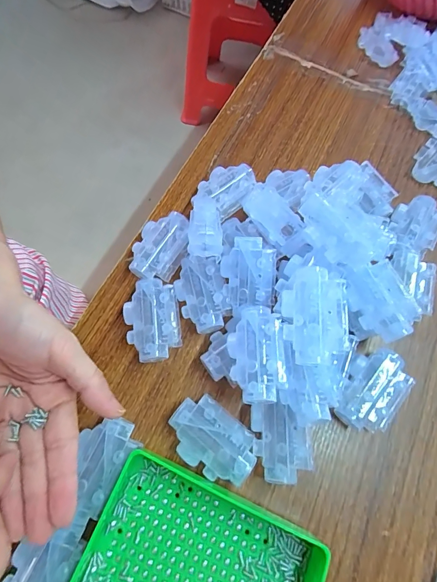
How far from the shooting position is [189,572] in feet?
0.874

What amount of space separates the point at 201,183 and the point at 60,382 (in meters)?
0.222

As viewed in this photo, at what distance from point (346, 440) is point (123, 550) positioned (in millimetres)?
185

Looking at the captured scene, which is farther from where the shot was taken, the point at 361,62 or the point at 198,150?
the point at 361,62

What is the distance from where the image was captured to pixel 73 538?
0.856 feet

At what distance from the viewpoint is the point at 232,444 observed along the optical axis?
0.281m

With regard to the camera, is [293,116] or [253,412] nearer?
[253,412]

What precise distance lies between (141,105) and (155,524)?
1397mm

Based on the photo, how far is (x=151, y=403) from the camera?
1.012 feet

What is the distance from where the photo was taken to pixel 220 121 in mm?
403

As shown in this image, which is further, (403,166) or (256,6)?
(256,6)

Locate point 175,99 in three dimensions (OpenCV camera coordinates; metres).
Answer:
(-0.154, -0.705, 1.206)

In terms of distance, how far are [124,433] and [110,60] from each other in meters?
1.519

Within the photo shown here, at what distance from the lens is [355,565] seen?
0.282 meters

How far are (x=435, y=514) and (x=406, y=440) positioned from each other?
0.052 meters

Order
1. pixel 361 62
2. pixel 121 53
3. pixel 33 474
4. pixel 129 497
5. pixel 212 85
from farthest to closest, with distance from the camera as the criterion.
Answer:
pixel 121 53
pixel 212 85
pixel 361 62
pixel 129 497
pixel 33 474

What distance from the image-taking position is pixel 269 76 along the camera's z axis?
421 millimetres

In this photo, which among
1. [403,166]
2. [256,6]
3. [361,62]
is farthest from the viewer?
[256,6]

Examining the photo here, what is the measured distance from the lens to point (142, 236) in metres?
0.339

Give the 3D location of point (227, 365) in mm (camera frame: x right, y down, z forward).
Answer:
(8, 57, 293)

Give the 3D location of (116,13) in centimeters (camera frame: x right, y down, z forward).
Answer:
(-39.9, -109.7, 126.6)

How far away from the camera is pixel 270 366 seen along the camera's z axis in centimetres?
25.9

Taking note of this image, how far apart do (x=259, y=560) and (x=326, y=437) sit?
0.321 feet
